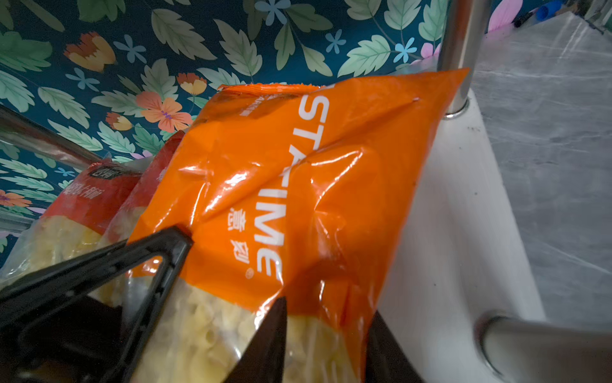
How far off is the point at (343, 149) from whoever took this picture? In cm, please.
9.1 cm.
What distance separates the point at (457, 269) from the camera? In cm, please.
13.7 cm.
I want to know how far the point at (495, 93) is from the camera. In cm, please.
24.5 cm.
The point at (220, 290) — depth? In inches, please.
4.1 in.
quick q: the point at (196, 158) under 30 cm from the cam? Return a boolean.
True
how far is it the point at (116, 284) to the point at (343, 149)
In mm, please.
139 mm.
